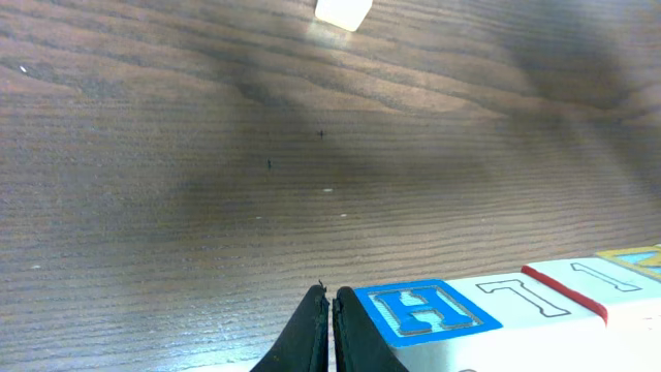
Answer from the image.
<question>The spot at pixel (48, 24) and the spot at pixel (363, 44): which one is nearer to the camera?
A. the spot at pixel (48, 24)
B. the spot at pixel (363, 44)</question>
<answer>A</answer>
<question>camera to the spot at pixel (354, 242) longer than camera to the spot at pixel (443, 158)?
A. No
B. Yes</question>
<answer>A</answer>
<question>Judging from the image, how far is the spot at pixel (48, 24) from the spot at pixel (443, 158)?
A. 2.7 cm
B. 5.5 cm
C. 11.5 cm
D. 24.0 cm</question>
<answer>D</answer>
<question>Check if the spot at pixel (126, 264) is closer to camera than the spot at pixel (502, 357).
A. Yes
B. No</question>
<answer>B</answer>
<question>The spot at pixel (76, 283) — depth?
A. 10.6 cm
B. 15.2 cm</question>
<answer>B</answer>
